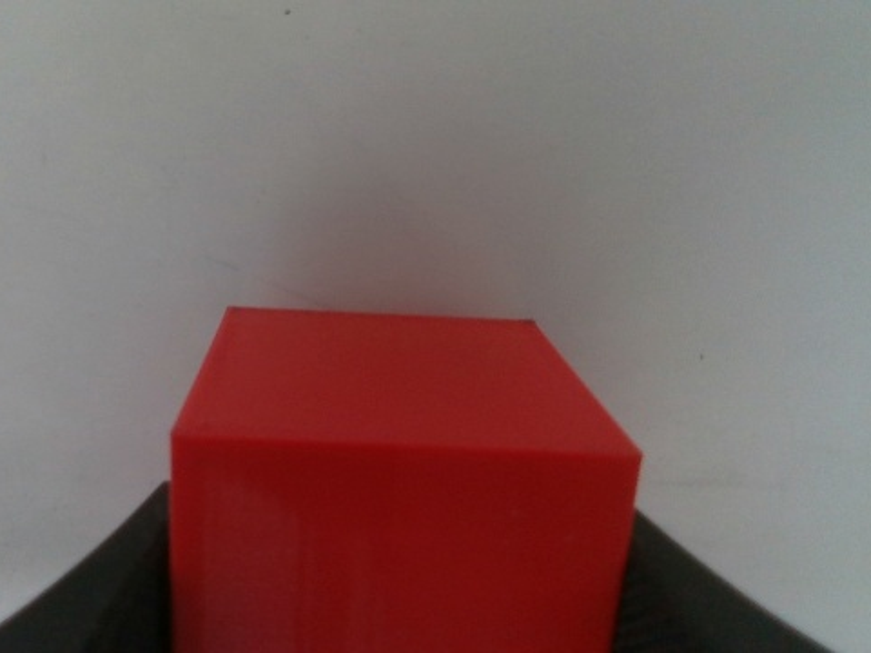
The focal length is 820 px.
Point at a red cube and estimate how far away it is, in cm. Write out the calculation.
Pixel: (398, 481)
Endpoints: (171, 479), (636, 479)
Size in pixels = 636 - 171 = 465 px
Real size ≈ 4.8 cm
Depth = focal length * real size / size in pixels = 820 * 4.8 / 465 = 8.5 cm
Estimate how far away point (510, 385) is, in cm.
10.5
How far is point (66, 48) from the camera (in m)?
0.131
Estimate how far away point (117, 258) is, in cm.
13.9
